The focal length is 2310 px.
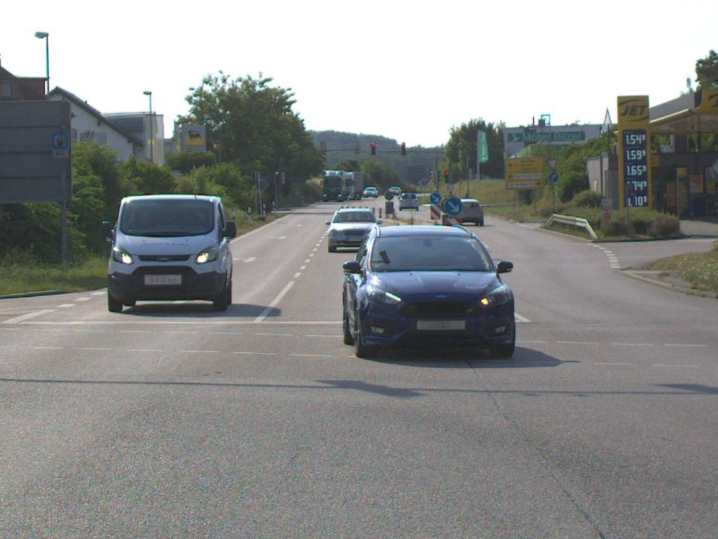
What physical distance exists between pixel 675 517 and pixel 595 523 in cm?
50

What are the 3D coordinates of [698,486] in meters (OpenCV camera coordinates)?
(2.00, 1.27, 13.64)

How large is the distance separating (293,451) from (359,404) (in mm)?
3955

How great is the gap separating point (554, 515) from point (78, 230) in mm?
55728

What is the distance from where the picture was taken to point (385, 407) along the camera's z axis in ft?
63.0

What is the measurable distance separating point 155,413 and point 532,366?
674 cm

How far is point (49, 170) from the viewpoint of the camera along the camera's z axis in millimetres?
58065

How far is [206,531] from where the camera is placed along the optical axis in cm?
1156

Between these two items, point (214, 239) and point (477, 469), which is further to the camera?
point (214, 239)

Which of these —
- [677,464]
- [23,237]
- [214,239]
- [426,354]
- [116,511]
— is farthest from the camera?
[23,237]

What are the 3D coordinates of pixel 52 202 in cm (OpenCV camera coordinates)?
(-891, -195, 6720)

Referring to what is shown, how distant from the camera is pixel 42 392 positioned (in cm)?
2074

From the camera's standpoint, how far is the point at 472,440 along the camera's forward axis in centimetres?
1647

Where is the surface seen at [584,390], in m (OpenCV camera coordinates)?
(2.07, 1.10, 21.21)

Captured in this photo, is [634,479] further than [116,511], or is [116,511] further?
[634,479]

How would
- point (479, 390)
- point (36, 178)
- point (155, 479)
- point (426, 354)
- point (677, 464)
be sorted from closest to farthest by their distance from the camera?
point (155, 479) < point (677, 464) < point (479, 390) < point (426, 354) < point (36, 178)

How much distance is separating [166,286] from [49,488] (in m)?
24.4

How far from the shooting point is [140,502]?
12.8m

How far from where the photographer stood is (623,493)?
13.3 meters

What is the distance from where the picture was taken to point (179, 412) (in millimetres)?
18677

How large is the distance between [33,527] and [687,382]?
1120 cm

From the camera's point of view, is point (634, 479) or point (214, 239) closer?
point (634, 479)

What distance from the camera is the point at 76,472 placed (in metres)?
14.2
